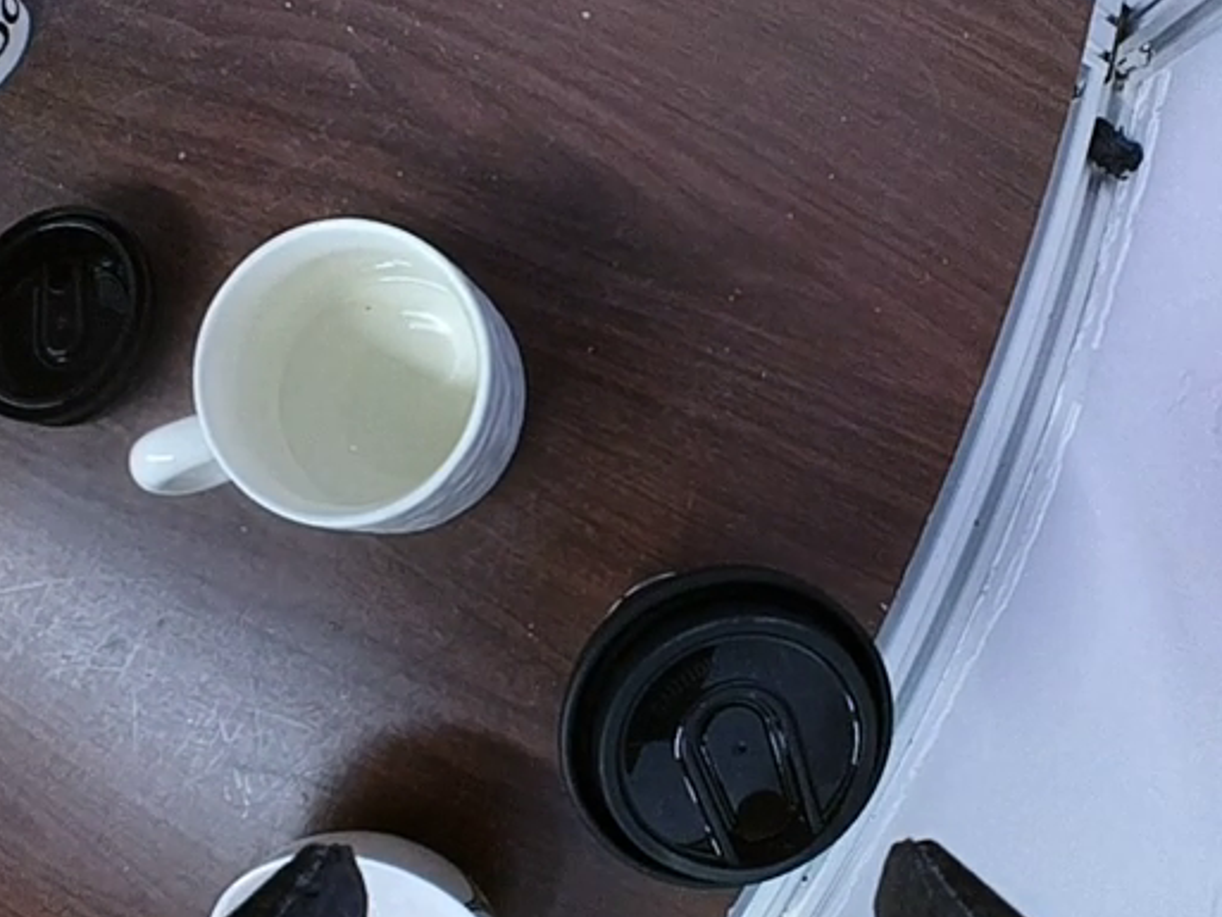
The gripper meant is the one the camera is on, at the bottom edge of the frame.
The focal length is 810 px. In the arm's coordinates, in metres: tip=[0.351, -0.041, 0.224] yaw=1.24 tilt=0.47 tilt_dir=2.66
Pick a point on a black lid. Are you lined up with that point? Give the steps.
Black lid: pixel (53, 322)
Where the gripper would land: (587, 708)
Gap right in the picture ≈ -0.214 m
Gap up in the picture ≈ 0.126 m
Picture right, in the arm's axes = (cos(yaw), sin(yaw)) = (cos(1.24), sin(1.24)) = (0.325, 0.946)
Picture up, in the arm's axes = (-sin(yaw), cos(yaw)) = (-0.946, 0.325)
Move = gap right · picture right + gap up · picture up = -0.214 · (0.325, 0.946) + 0.126 · (-0.946, 0.325) = (-0.189, -0.161) m
Target = tip + move = (0.351, -0.041) + (-0.189, -0.161) = (0.162, -0.202) m
Length of the move = √((-0.189)² + (-0.161)²) = 0.248 m
Lined up (within 0.02 m)? 0.248 ≥ 0.02, so no
